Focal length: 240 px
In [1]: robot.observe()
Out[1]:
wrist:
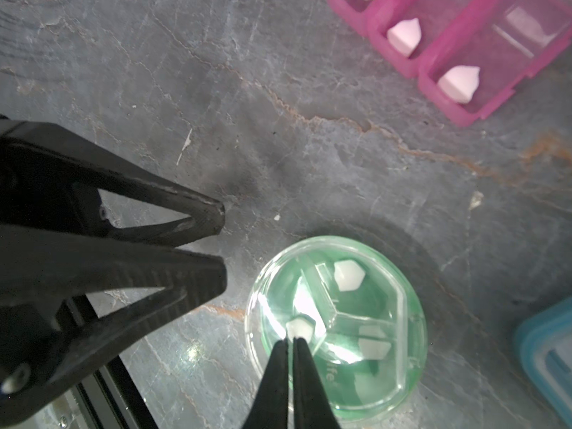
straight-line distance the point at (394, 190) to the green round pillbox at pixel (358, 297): 0.05 m.
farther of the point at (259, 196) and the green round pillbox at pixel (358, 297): The point at (259, 196).
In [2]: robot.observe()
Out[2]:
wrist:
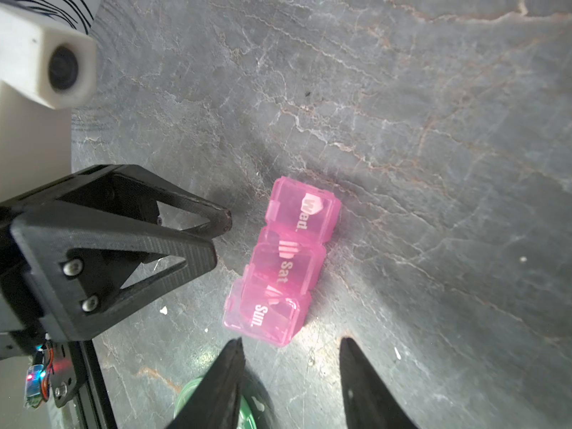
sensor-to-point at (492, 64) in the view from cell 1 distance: 0.10 m.
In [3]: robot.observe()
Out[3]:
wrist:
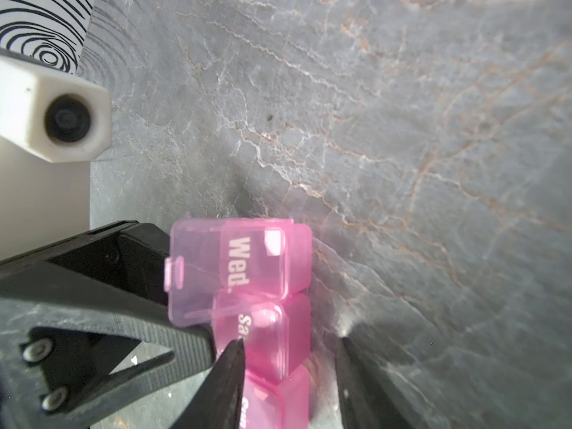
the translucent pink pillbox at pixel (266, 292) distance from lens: 0.09 m.
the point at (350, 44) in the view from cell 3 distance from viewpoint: 0.10 m.
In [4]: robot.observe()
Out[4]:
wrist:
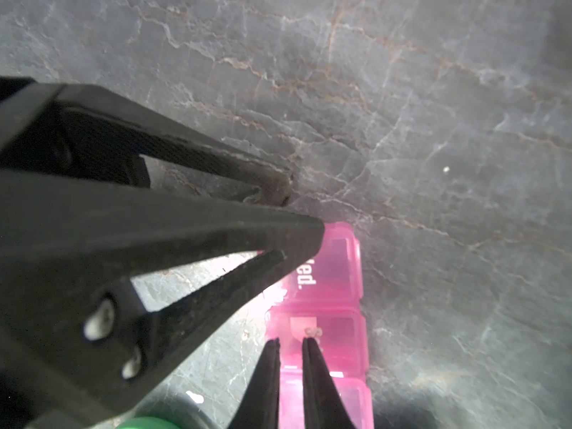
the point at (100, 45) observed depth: 0.13 m.
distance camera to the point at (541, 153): 0.09 m.
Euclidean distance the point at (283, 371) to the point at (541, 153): 0.13 m.
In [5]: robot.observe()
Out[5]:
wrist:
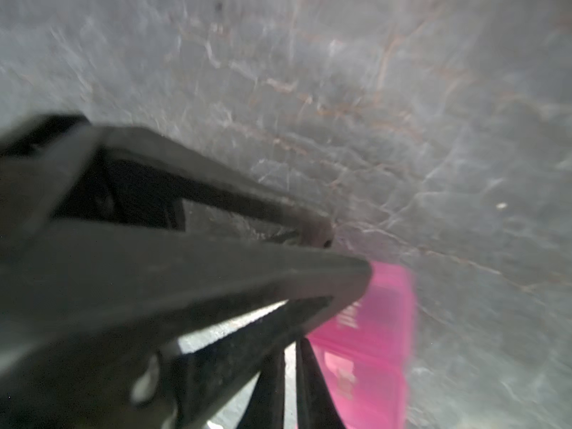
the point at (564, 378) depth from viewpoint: 0.09 m.
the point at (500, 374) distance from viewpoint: 0.10 m.
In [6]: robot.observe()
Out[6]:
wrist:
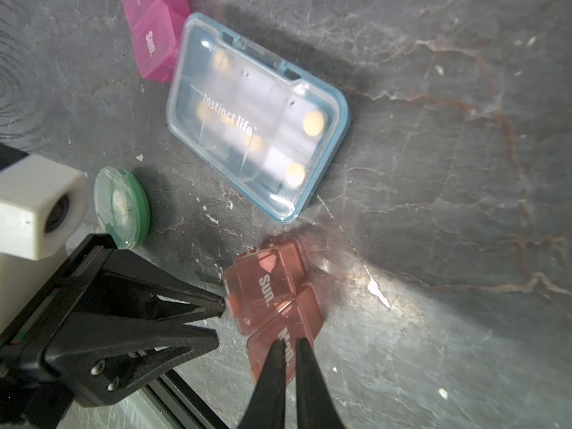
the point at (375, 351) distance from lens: 0.14 m.
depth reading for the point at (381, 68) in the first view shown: 0.11 m.
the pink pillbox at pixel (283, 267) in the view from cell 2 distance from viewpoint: 0.14 m.
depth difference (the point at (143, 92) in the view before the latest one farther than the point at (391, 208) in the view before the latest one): 0.02 m.
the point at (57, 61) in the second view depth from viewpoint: 0.11 m.
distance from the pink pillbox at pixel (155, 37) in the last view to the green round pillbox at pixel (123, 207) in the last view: 0.14 m.
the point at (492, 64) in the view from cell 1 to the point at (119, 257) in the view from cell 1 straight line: 0.15 m.
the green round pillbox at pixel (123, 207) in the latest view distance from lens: 0.22 m.
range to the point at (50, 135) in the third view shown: 0.10 m.
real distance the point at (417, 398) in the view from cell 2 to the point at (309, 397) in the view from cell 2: 0.06 m.
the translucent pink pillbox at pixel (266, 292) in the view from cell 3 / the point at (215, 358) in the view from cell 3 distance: 0.03 m.
